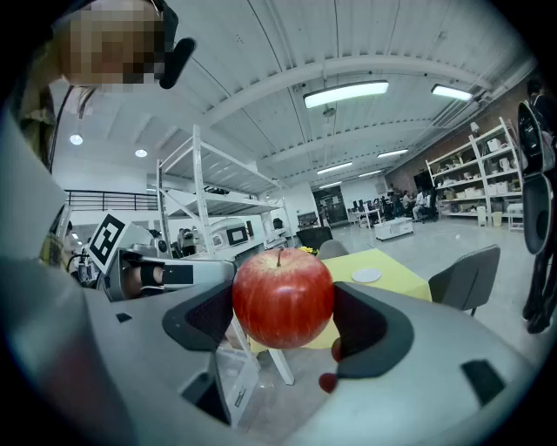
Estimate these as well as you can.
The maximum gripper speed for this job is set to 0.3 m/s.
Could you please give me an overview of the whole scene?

A gripper is holding a red apple in the foreground of a large, bright indoor room. Behind it are a yellow-topped table, grey chairs and white shelving units. Long lights hang from the white ceiling, and more shelves stand along the wall on the right.

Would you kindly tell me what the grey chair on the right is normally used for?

It is normally used for sitting on.

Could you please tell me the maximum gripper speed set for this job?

It is 0.3 m/s.

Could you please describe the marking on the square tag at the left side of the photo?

It has a black-and-white pattern of blocky squares, like a fiducial marker.

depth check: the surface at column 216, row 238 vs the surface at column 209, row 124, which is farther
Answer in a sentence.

Comparing the surface at column 209, row 124 and the surface at column 216, row 238, the more distant object is the surface at column 209, row 124.

